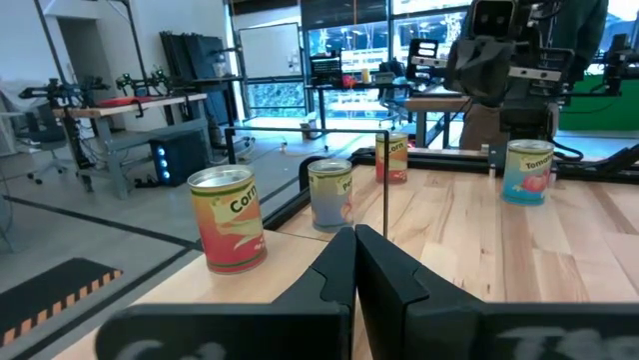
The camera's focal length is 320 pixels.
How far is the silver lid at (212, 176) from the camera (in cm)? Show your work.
Physical size ≈ 6.5 cm
Edges: (187, 180), (252, 172)
Size in pixels = √((252 − 187)² + (180 − 172)²) = 65 px
Distance from the camera = focal length × physical size ÷ size in pixels = 320 × 6.5 ÷ 65 = 32.0 cm
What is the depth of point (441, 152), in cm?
84.1
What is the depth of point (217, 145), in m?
4.021
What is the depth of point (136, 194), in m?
3.034
